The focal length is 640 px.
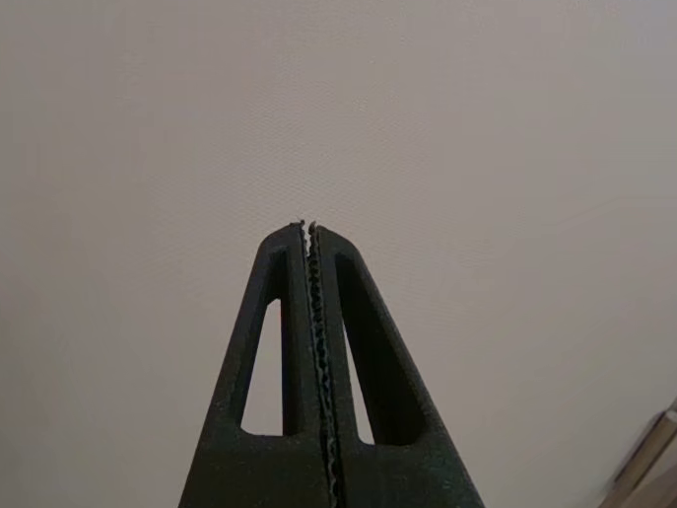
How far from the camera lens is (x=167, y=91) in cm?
41.2

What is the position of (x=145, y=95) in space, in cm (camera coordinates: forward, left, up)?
(41.2, 12.8, 10.5)

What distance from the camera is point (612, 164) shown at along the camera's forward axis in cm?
47.3

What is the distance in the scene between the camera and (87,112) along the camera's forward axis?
41.4 centimetres

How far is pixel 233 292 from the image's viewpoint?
20.56 inches

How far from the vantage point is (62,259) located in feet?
1.597

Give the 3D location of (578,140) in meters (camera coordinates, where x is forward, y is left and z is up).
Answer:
(0.456, -0.158, 0.075)

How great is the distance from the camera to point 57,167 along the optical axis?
436mm

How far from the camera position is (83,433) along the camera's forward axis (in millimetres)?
622

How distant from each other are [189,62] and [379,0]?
0.401 ft

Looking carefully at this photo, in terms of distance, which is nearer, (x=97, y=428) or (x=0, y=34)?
(x=0, y=34)

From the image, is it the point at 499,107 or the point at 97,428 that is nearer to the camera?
the point at 499,107

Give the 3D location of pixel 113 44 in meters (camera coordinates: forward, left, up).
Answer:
(0.390, 0.142, 0.132)

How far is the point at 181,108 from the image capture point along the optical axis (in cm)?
42.1

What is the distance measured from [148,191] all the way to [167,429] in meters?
0.285

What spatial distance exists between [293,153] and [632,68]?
0.216 metres

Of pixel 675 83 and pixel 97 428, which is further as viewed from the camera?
pixel 97 428

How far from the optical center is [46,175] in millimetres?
439

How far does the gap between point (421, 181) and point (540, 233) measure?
0.107 metres

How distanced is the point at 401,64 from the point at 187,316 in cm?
27.0

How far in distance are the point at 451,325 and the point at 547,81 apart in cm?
22.2
